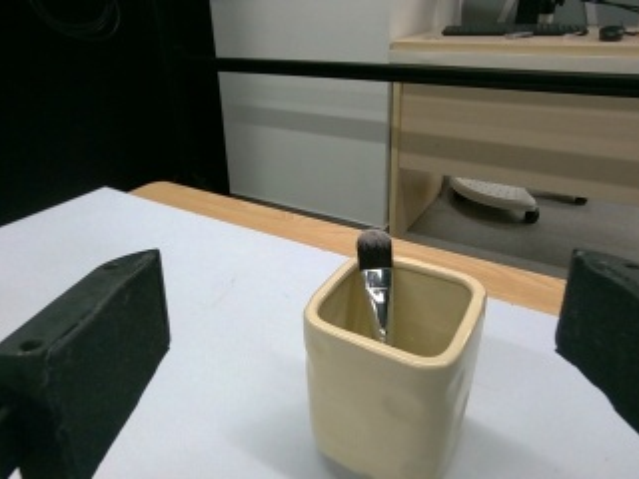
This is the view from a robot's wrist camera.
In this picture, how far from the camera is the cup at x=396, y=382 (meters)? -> 0.194 metres
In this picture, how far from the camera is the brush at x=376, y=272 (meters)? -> 0.254 metres
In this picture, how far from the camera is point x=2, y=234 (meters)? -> 0.549 metres
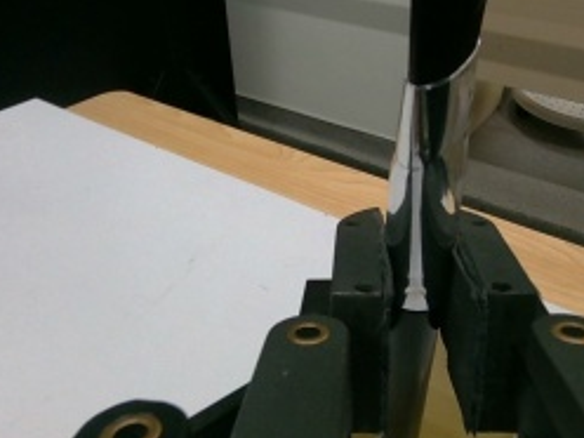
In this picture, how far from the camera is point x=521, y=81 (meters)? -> 1.272 metres
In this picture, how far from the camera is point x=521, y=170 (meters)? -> 1.542 metres
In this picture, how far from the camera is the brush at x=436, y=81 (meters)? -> 0.072 metres
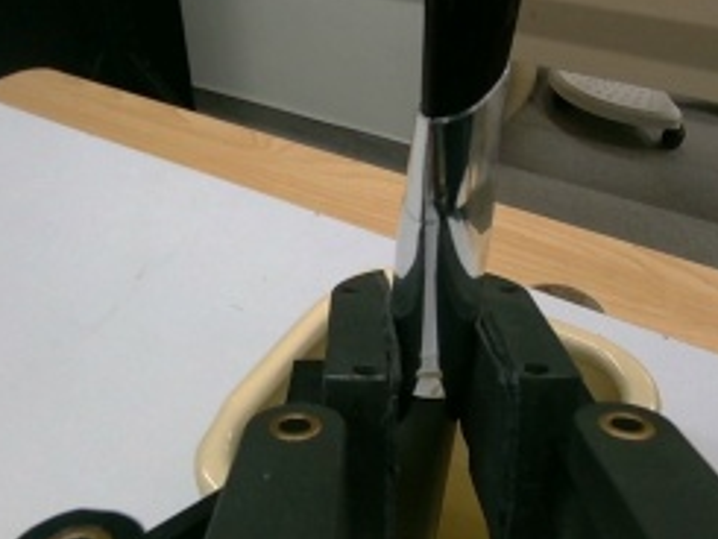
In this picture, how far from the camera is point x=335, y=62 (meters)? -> 1.563 metres
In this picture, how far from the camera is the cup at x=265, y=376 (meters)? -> 0.138 metres
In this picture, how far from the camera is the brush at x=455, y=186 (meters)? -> 0.075 metres
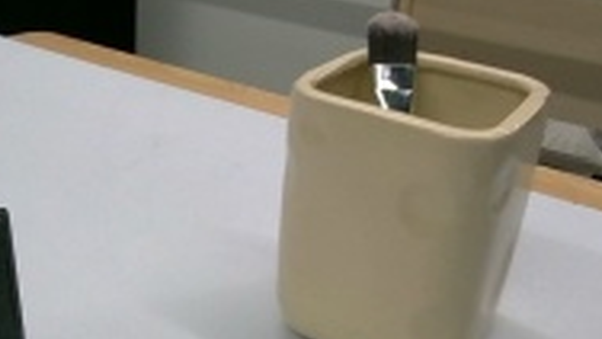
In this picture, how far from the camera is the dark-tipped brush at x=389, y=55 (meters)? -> 0.288 metres
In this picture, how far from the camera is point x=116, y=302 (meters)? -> 0.300 metres
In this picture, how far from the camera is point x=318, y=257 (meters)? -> 0.259 metres
